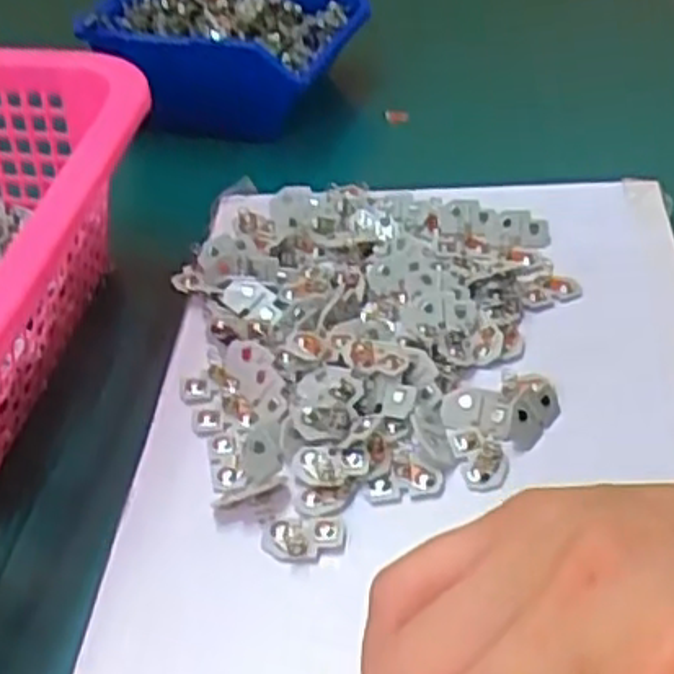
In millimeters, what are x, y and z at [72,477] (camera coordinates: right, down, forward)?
(-106, 56, 390)

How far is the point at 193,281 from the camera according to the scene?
41.9cm

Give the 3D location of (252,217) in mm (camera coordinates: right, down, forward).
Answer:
(-39, -54, 446)

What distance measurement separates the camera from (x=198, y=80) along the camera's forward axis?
20.73 inches

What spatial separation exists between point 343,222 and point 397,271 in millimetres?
46

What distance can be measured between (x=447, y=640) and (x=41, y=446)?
0.821 feet

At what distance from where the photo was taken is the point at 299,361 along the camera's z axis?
1.186 feet

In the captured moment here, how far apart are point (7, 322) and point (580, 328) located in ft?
0.704

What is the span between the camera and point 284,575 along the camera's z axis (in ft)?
0.990

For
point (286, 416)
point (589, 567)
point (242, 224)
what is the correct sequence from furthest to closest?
point (242, 224) → point (286, 416) → point (589, 567)

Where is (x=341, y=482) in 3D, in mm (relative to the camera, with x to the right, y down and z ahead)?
(2, 49, 322)

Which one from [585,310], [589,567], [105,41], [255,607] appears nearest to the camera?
[589,567]

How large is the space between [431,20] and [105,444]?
23.37 inches

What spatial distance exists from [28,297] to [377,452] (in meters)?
0.145

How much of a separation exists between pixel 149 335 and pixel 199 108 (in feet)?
0.468

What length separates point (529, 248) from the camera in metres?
0.412

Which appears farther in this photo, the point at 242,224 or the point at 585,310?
the point at 242,224

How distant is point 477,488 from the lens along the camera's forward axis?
1.043 feet

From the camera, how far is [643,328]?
1.193 ft

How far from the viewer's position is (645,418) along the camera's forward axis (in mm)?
336

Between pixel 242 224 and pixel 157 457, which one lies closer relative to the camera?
pixel 157 457

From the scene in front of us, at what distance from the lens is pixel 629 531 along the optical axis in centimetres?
16.5
